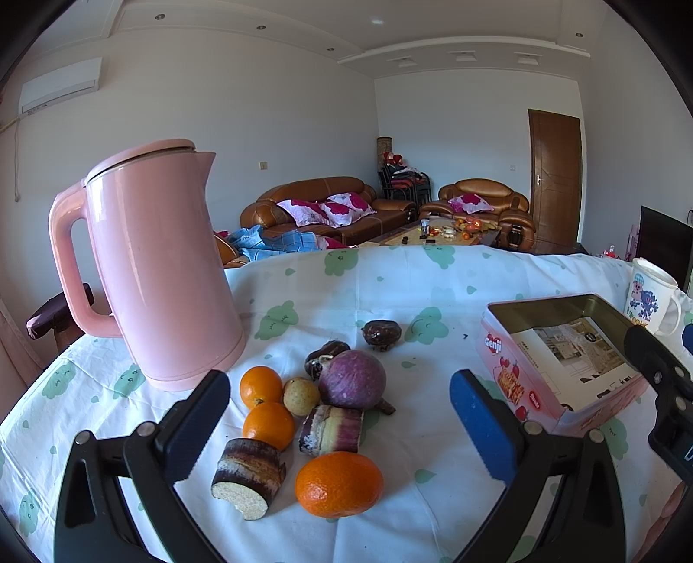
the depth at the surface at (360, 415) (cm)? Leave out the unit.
15.7

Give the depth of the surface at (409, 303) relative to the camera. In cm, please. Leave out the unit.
31.7

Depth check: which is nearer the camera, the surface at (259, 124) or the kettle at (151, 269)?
kettle at (151, 269)

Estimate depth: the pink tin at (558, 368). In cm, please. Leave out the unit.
19.3

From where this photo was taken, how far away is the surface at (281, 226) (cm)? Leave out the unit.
230.5

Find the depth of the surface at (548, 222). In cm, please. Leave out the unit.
306.0

